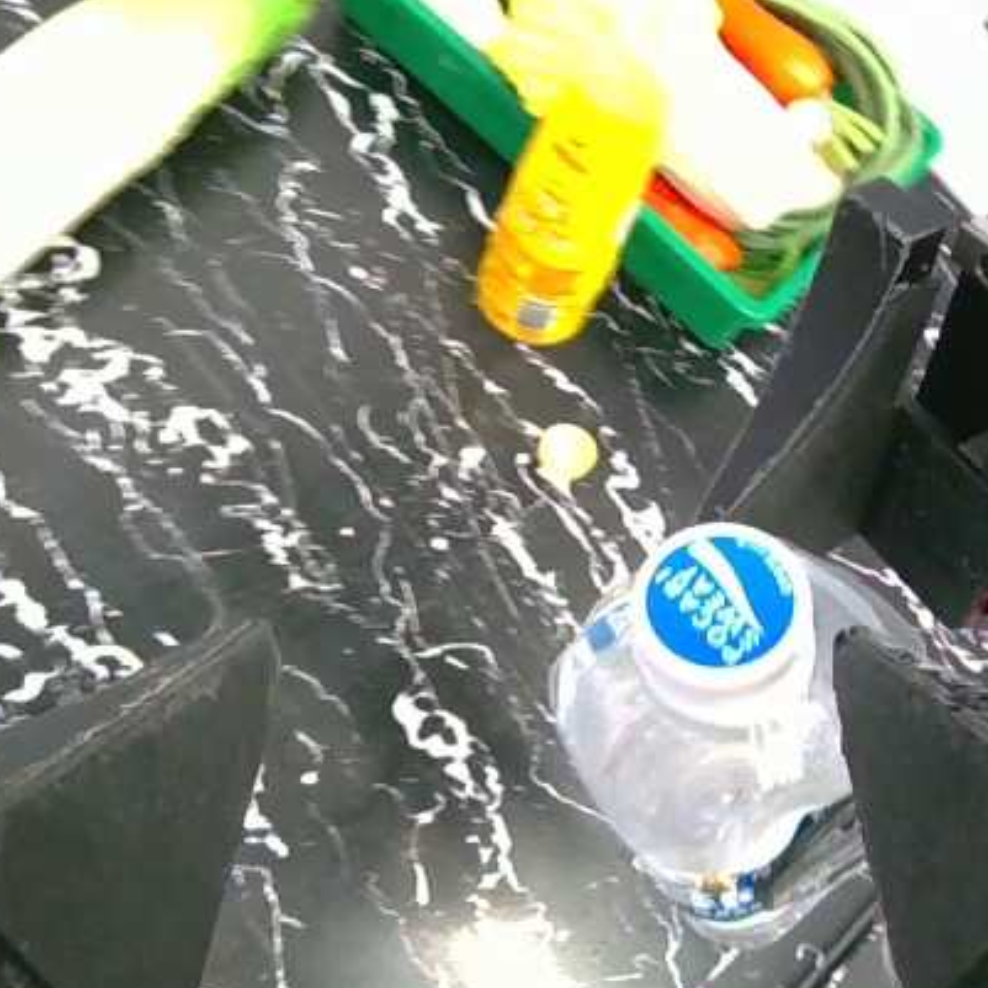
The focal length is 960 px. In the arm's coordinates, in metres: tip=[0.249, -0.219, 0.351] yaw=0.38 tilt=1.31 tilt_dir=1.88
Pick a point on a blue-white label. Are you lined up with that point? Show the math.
Blue-white label: pixel (718, 599)
Spot straight below the gripper: (357, 848)
Offset right in the image: about 0.028 m
Offset up in the image: about 0.008 m
Image right, in the arm's axes = (cos(yaw), sin(yaw)) = (cos(0.38), sin(0.38)) = (0.929, 0.371)
Image up, in the arm's axes = (-sin(yaw), cos(yaw)) = (-0.371, 0.929)
Move = offset right * image right + offset up * image up = 0.028 * (0.929, 0.371) + 0.008 * (-0.371, 0.929) = (0.023, 0.018) m
New position = tip + move = (0.249, -0.219) + (0.023, 0.018) = (0.272, -0.201) m
Length of the move = sqrt(0.023^2 + 0.018^2) = 0.029 m
Lined up (within 0.02 m)? 0.029 >= 0.02, so no
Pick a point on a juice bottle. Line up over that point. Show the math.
Juice bottle: pixel (570, 205)
Spot straight below the gripper: (357, 848)
Offset right in the image: about 0.065 m
Offset up in the image: about 0.292 m
Image right, in the arm's axes = (cos(yaw), sin(yaw)) = (cos(0.38), sin(0.38)) = (0.929, 0.371)
Image up, in the arm's axes = (-sin(yaw), cos(yaw)) = (-0.371, 0.929)
Move = offset right * image right + offset up * image up = 0.065 * (0.929, 0.371) + 0.292 * (-0.371, 0.929) = (-0.048, 0.295) m
New position = tip + move = (0.249, -0.219) + (-0.048, 0.295) = (0.201, 0.076) m
Length of the move = sqrt((-0.048)^2 + 0.295^2) = 0.299 m
Lined up before moving (within 0.02 m)? 0.299 >= 0.02, so no
